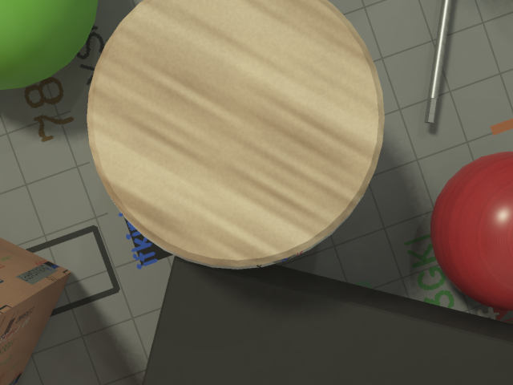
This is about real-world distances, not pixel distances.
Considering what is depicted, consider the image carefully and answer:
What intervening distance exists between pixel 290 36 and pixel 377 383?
0.411 ft

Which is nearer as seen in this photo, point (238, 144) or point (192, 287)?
point (238, 144)

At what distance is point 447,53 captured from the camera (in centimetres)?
27.7

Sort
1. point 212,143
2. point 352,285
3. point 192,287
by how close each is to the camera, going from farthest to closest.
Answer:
point 352,285
point 192,287
point 212,143

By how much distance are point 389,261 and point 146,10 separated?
15.7 cm

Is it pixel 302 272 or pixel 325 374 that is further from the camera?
pixel 302 272

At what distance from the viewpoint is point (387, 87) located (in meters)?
0.277

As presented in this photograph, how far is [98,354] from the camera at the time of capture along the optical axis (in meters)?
0.277

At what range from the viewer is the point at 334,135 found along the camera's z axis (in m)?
0.172

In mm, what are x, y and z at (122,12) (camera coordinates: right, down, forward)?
(-55, -74, 273)

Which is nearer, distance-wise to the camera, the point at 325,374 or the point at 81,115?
the point at 325,374

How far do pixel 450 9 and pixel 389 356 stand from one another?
0.455 ft

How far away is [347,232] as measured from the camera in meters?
0.278

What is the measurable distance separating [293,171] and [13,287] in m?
0.110

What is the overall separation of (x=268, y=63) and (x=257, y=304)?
0.298ft

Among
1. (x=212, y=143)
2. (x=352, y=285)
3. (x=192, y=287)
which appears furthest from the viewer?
(x=352, y=285)

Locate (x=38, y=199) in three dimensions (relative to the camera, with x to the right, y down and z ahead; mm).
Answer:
(-90, 3, 275)

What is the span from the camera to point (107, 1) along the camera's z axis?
0.894 feet

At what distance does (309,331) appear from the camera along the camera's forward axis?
22.8 cm

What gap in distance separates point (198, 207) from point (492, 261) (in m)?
0.113

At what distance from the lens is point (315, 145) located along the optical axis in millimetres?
172

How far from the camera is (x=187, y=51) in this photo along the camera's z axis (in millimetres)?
171

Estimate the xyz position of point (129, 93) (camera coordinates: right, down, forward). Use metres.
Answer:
(-0.033, -0.025, 0.171)
